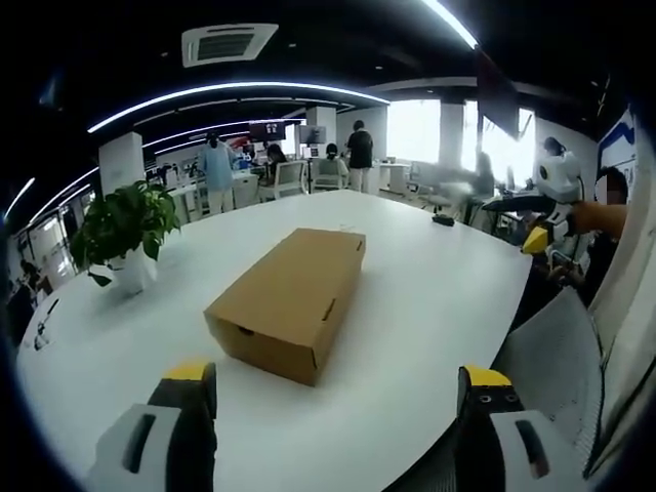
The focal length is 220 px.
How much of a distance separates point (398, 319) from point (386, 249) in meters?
0.275

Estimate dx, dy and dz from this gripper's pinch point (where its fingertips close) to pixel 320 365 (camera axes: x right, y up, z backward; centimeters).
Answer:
(-2.0, -7.2, -12.7)

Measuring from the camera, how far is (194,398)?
2.38 inches

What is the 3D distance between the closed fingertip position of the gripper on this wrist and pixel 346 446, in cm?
15.8

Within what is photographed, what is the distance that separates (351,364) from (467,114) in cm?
499.6

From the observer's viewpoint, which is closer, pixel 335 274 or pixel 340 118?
pixel 335 274

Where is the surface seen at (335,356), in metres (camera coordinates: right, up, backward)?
(-0.004, -0.129, -0.296)

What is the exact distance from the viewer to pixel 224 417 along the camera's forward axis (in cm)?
19.6

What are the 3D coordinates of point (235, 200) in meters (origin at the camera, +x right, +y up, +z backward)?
(-1.472, 0.962, -2.733)

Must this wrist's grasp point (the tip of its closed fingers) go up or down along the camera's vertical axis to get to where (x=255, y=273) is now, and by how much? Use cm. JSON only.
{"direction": "up", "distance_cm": 4.2}

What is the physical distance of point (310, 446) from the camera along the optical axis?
179 millimetres

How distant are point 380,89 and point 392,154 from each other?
170.4 cm

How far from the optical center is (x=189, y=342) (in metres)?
0.295

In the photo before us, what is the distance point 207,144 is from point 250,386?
8.763 feet

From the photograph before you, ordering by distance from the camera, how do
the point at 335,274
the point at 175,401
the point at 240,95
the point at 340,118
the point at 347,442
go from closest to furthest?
the point at 175,401 < the point at 347,442 < the point at 335,274 < the point at 240,95 < the point at 340,118

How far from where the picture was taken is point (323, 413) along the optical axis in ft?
0.714

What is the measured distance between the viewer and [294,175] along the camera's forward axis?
248.4 cm

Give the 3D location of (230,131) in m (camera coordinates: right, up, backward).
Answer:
(-3.192, 4.016, -4.856)

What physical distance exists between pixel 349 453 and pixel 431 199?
120.05 inches

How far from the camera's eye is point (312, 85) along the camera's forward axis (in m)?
3.201

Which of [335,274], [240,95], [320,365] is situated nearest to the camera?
[320,365]

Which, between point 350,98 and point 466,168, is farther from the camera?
point 350,98

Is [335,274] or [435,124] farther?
[435,124]

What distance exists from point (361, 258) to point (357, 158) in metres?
3.258

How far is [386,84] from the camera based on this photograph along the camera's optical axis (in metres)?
3.351

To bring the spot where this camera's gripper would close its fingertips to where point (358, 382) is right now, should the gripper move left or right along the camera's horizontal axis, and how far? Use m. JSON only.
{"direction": "right", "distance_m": 0.029}

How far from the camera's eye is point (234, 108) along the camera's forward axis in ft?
13.032
